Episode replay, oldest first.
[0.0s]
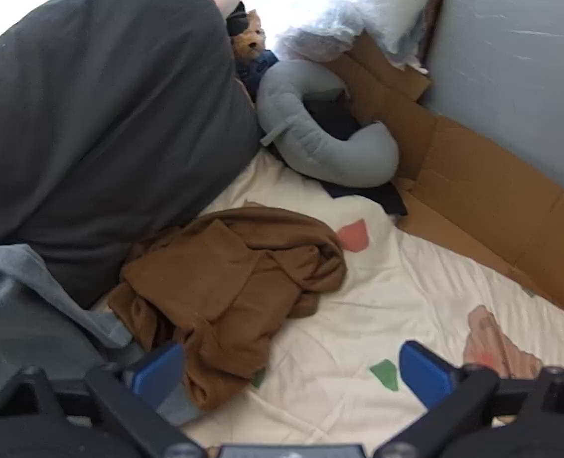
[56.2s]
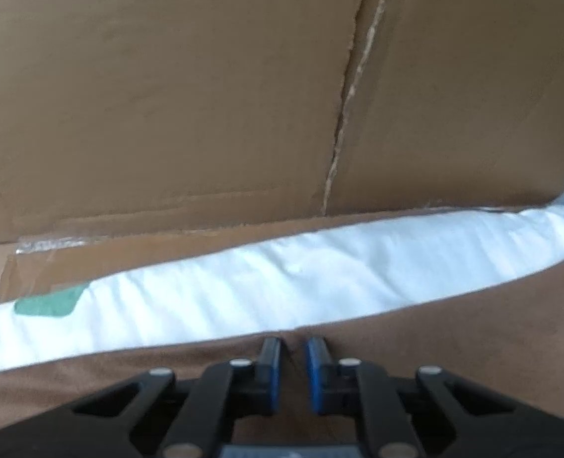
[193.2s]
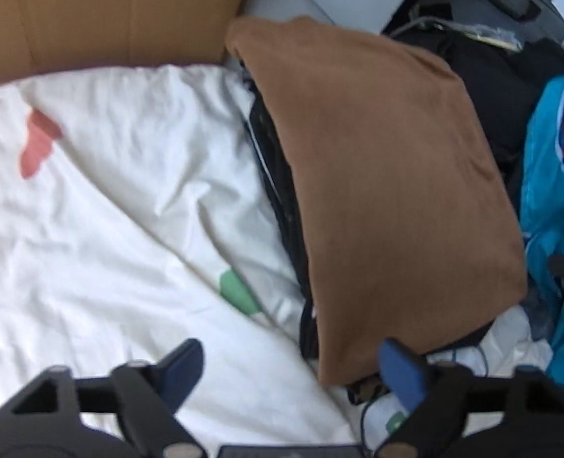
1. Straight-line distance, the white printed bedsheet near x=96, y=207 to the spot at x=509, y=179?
The distance of the white printed bedsheet near x=96, y=207 from the spot at x=509, y=179 is about 0.406 m.
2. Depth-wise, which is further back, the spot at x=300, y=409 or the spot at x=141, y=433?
Between the spot at x=141, y=433 and the spot at x=300, y=409, the one that lies farther from the camera is the spot at x=300, y=409.
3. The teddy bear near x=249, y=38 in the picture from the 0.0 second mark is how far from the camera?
Measured from the camera, the teddy bear near x=249, y=38 in the picture from the 0.0 second mark is 0.594 m away.
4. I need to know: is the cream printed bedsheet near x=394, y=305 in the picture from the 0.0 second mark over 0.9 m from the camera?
No.
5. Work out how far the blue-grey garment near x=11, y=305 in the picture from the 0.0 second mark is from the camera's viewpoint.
Along the camera's viewing axis, the blue-grey garment near x=11, y=305 in the picture from the 0.0 second mark is 0.223 m out.
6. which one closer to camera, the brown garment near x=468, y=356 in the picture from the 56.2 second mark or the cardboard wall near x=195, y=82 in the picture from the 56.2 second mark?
Of the brown garment near x=468, y=356 in the picture from the 56.2 second mark and the cardboard wall near x=195, y=82 in the picture from the 56.2 second mark, nearest the camera position is the brown garment.
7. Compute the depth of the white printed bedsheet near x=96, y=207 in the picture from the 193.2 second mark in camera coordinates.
In camera coordinates, the white printed bedsheet near x=96, y=207 in the picture from the 193.2 second mark has a depth of 0.260 m.
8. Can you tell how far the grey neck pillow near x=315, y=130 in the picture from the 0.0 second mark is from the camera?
The grey neck pillow near x=315, y=130 in the picture from the 0.0 second mark sits 0.594 m from the camera.
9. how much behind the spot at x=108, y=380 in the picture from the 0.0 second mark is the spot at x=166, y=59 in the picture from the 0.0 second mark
The distance from the camera to the spot at x=166, y=59 in the picture from the 0.0 second mark minus the distance to the spot at x=108, y=380 in the picture from the 0.0 second mark comes out to 0.357 m.
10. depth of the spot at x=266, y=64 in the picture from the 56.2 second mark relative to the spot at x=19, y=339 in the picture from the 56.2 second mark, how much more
The extra depth of the spot at x=266, y=64 in the picture from the 56.2 second mark over the spot at x=19, y=339 in the picture from the 56.2 second mark is 0.036 m.
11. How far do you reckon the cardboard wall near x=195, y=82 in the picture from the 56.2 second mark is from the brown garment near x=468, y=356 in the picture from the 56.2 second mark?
From the cardboard wall near x=195, y=82 in the picture from the 56.2 second mark to the brown garment near x=468, y=356 in the picture from the 56.2 second mark it is 0.175 m.
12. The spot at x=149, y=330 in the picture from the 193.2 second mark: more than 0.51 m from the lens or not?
No.
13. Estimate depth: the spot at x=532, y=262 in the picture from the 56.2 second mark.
The spot at x=532, y=262 in the picture from the 56.2 second mark appears at a camera distance of 0.175 m.
